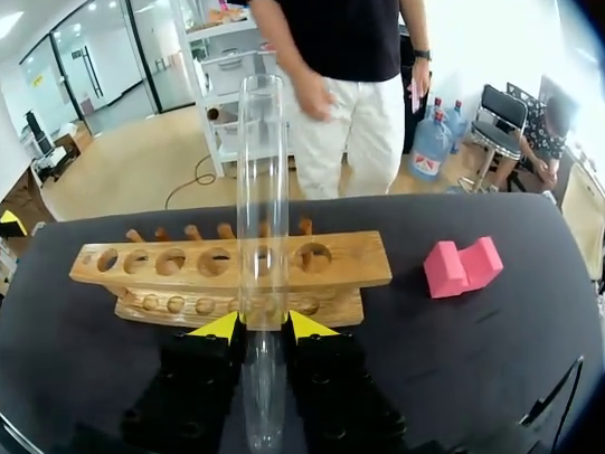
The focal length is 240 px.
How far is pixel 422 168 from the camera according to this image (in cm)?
145.8

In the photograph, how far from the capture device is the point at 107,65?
2343mm

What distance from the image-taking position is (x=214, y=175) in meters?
1.597

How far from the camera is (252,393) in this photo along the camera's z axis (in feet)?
0.273

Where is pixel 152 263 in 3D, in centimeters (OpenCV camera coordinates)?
(-9.8, 2.4, 13.2)

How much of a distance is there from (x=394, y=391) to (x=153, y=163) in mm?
2255

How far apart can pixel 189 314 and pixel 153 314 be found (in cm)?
3.9

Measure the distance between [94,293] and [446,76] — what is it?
7.865ft

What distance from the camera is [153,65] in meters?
2.188

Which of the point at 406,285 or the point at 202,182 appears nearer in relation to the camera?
the point at 406,285

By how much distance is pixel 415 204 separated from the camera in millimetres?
287

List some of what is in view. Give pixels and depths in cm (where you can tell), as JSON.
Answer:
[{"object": "clear glass test tube", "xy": [262, 190]}, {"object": "small pink notched block", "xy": [457, 267], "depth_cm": 18.3}, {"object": "light wooden test tube rack", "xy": [341, 262], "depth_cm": 13.3}]

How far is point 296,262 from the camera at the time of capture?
137 millimetres

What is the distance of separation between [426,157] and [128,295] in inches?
65.38

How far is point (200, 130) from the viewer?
2113 millimetres

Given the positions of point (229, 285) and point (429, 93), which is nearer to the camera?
point (229, 285)

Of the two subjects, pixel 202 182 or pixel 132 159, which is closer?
pixel 202 182

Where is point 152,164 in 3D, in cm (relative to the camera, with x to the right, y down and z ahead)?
(-132.4, -56.9, 176.0)
